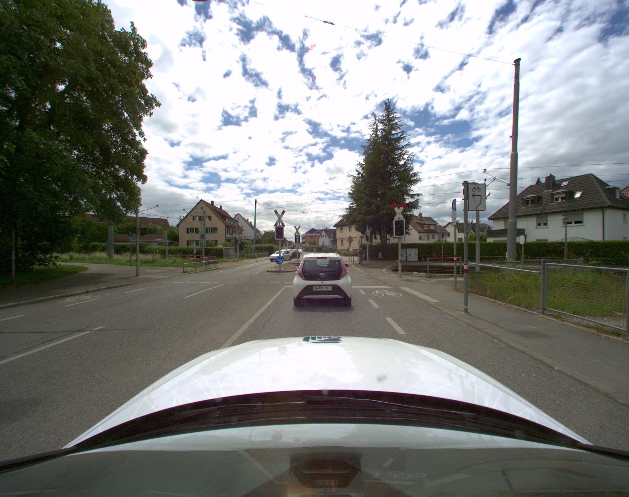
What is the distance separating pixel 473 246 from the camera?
23411mm

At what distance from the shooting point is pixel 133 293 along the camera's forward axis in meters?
8.97

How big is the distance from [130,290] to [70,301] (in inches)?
82.8

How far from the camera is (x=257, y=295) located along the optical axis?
788 centimetres

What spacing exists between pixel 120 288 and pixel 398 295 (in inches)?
458

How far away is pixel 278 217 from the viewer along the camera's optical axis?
667 inches

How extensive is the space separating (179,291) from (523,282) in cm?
1194

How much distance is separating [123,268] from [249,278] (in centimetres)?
1339

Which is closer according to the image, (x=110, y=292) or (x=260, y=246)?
(x=110, y=292)

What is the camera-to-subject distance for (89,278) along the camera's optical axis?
41.2 feet

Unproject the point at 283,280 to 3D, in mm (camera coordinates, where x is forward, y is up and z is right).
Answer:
(12077, -1689, -1829)

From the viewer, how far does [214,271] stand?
18165 mm

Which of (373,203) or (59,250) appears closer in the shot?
(59,250)

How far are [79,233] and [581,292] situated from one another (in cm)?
2336

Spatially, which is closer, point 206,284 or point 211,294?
point 211,294

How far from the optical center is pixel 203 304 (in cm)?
678

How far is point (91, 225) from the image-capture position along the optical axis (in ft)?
167

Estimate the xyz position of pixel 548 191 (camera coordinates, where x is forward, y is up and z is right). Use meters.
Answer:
(32.31, 7.59, 31.47)

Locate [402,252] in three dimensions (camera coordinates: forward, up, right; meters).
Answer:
(25.93, -0.57, 9.24)

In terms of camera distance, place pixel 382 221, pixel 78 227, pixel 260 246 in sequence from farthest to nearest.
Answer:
pixel 260 246 > pixel 382 221 > pixel 78 227

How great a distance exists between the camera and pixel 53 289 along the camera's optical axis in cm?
926

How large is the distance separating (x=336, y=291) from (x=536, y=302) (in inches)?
189

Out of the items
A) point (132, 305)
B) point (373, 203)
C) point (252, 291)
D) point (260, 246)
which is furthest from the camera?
point (260, 246)
